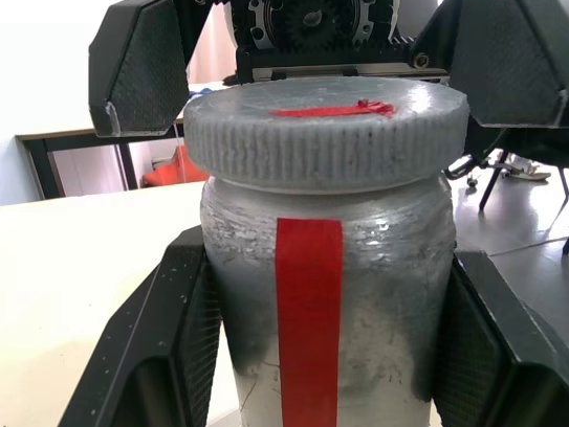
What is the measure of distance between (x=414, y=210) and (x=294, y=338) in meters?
0.027

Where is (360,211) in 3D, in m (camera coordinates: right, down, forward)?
(0.011, 0.000, 0.061)

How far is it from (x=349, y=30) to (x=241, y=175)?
8.2 cm

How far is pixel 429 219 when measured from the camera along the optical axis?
0.211ft

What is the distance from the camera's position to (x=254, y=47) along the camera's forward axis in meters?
0.128

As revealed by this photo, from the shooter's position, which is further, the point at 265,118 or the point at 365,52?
the point at 365,52

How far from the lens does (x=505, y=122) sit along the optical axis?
0.253 feet

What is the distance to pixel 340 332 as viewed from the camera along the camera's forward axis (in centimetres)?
6.5

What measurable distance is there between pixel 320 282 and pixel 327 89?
0.037m

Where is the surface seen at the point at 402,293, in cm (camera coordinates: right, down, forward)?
(1.8, 1.2, 6.4)

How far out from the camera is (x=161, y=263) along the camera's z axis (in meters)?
0.076

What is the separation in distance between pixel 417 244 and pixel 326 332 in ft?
0.064

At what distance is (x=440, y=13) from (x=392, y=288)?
0.071 meters

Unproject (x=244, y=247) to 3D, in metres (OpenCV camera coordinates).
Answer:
(-0.006, 0.005, 0.066)

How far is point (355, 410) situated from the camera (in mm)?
72

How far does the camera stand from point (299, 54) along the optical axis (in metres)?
0.125

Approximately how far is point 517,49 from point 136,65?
0.071 m

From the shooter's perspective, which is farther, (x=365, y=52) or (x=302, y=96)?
(x=365, y=52)

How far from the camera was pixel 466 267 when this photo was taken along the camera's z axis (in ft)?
0.240

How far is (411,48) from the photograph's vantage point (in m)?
0.113
